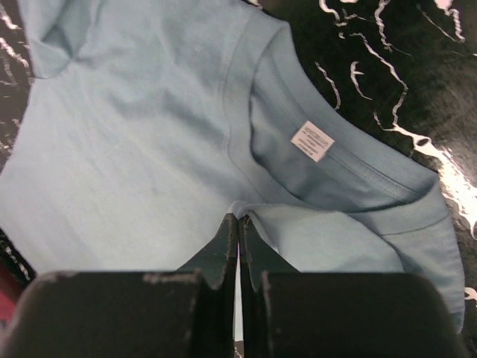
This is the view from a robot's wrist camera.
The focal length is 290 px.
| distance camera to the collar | 24.8 cm. |
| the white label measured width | 2.6 cm. |
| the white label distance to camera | 21.6 cm. |
